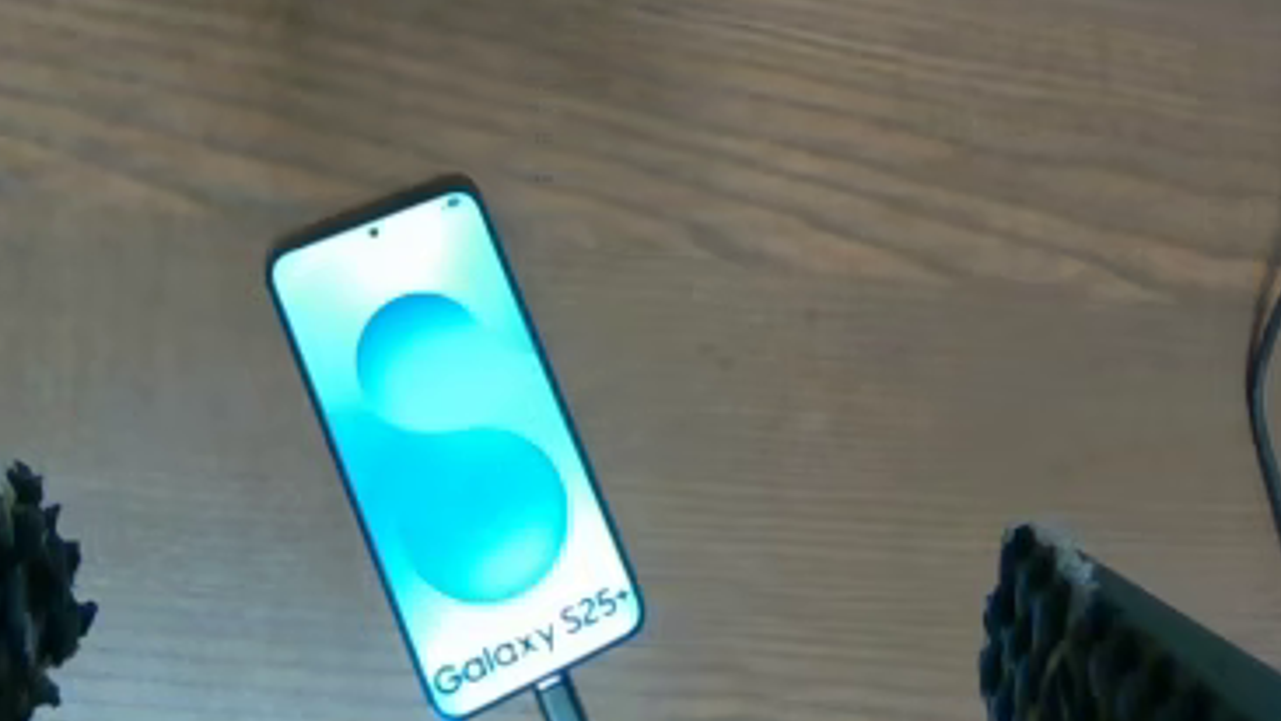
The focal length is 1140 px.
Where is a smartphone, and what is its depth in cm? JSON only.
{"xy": [481, 516], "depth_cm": 36.4}
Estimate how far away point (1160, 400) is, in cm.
44.2
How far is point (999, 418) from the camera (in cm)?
42.5
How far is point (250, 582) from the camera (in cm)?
35.3
